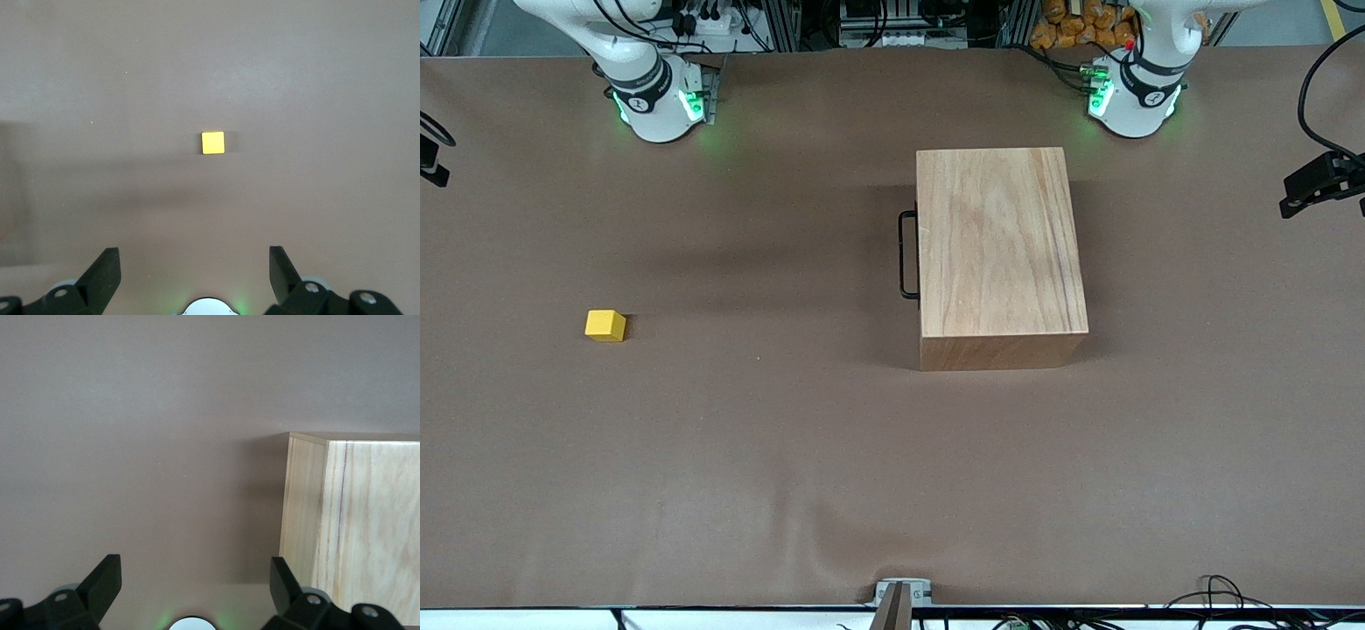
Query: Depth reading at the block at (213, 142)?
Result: From the look of it, the block at (213, 142) is 59.1 cm from the camera.
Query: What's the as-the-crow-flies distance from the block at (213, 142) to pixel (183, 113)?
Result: Going straight from the block at (213, 142) to pixel (183, 113) covers 10.7 cm.
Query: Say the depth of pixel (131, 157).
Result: The scene depth at pixel (131, 157) is 64.4 cm.
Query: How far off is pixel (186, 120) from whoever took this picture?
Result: Pixel (186, 120) sits 62.5 cm from the camera.
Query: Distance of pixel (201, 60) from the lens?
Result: Pixel (201, 60) appears at a camera distance of 59.9 cm.
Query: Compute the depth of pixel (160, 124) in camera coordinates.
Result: The estimated depth of pixel (160, 124) from the camera is 62.8 cm.
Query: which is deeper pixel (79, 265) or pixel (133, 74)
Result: Of pixel (79, 265) and pixel (133, 74), the more remote from the camera is pixel (79, 265).
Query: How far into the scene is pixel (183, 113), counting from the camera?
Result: Along the camera's viewing axis, pixel (183, 113) is 62.2 cm out.
